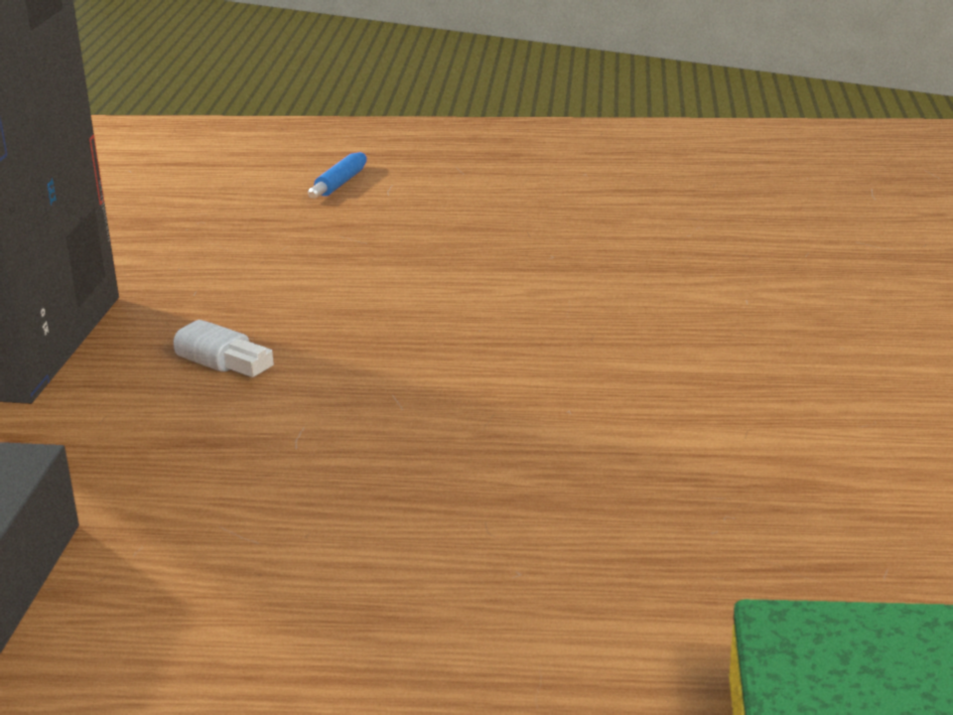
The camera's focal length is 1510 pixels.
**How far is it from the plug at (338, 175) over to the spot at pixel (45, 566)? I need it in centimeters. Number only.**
32.2

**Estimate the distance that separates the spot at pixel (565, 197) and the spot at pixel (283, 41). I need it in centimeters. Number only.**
343.0

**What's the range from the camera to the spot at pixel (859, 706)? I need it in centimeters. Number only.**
37.1

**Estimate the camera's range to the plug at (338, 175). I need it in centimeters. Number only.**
74.4

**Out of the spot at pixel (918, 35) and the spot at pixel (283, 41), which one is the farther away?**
spot at pixel (283, 41)

